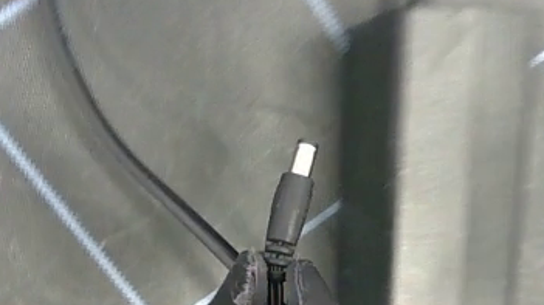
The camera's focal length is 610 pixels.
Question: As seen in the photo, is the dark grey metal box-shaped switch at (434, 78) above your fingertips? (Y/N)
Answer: Y

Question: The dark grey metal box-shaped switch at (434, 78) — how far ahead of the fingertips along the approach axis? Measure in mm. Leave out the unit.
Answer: 33

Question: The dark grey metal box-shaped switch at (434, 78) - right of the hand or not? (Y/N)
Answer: Y

